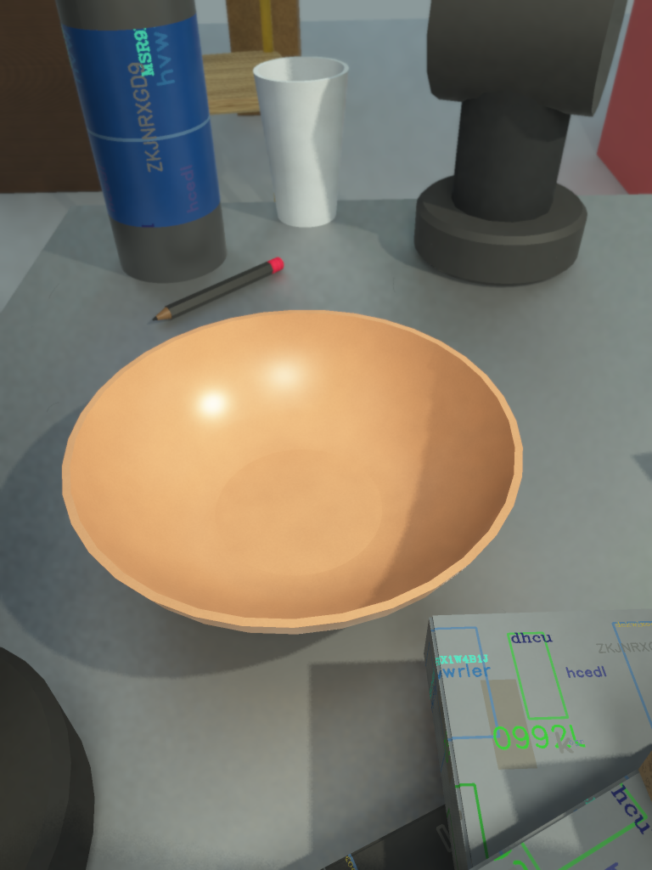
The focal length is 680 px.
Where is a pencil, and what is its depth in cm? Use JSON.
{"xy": [220, 290], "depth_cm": 43.7}
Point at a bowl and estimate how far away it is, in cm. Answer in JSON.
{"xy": [292, 471], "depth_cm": 31.8}
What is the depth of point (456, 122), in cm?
272.4
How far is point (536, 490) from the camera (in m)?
0.311
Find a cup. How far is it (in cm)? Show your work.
Pixel: (303, 134)
Opposite edges: (265, 141), (341, 141)
Apparent size = 341 - 265 = 76 px
Physical size: about 5.4 cm
Depth = focal length * physical size / apparent size = 680 * 5.4 / 76 = 48.3 cm
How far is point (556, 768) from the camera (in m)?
0.175
